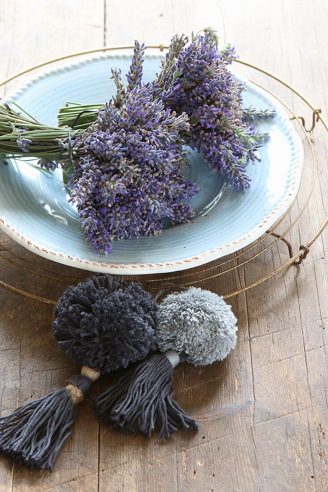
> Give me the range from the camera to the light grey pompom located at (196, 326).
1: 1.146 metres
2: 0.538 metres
2
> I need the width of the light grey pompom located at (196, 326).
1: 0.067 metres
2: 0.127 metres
1
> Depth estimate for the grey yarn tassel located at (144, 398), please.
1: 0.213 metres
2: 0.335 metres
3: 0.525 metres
3
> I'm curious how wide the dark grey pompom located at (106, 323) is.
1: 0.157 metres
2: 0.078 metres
2
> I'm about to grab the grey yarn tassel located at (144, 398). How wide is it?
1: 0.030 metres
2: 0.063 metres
2
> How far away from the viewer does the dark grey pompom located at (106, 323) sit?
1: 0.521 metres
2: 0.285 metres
1
